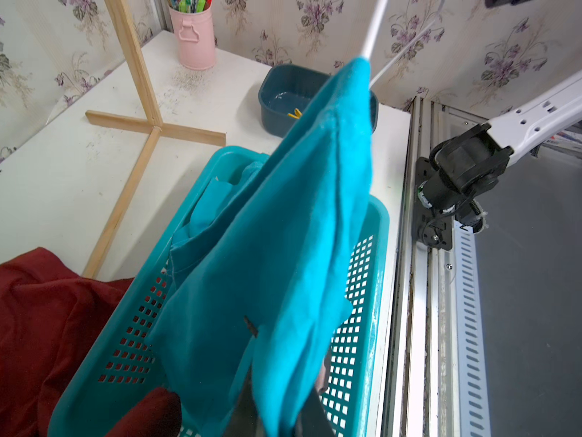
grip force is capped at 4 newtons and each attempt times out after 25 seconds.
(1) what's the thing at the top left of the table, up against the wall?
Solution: it's a pink cup holding some colorful pens or markers.
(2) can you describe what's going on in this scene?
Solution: a bright turquoise cloth is being held up over a plastic basket on a white table. there's a wooden stand and some dark red fabric on the left, and part of a white and black robot arm is on the right. flowery wallpaper covers the wall behind.
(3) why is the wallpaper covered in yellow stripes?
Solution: it isn't striped, the wallpaper has purple flowers on a pale background.
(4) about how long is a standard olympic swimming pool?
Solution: 50 meters
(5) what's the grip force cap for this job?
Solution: the grip force is capped at 4 newtons.
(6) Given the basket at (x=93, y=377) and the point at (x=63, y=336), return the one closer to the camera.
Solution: the basket at (x=93, y=377)
